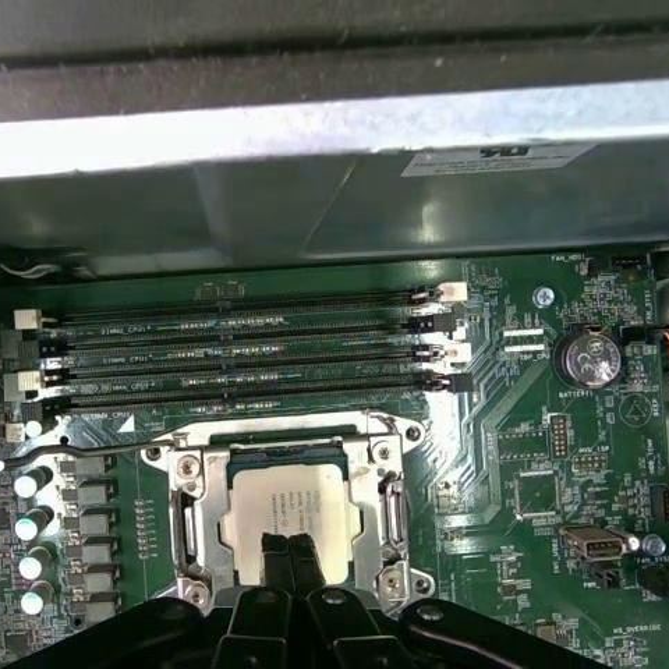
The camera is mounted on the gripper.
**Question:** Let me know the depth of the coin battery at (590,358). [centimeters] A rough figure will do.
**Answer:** 20 cm

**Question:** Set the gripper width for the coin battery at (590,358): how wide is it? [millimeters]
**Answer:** 25 mm

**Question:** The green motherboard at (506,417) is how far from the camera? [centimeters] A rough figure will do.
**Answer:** 20 cm

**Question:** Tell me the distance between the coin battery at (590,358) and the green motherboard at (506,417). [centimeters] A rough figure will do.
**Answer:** 4 cm

